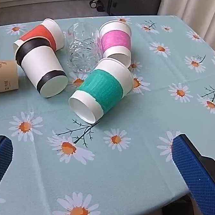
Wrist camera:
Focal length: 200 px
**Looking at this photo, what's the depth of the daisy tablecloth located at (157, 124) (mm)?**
The daisy tablecloth located at (157, 124) sits about 327 mm away.

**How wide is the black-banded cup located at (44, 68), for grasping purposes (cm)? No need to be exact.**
roughly 6 cm

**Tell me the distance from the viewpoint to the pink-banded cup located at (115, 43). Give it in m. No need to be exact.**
Roughly 0.38 m from the viewpoint.

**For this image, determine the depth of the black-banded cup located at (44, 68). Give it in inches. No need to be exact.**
Depth: 12 in.

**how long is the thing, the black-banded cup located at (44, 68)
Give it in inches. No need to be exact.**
That's around 4 in.

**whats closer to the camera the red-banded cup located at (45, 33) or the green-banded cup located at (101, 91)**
I'd say the green-banded cup.

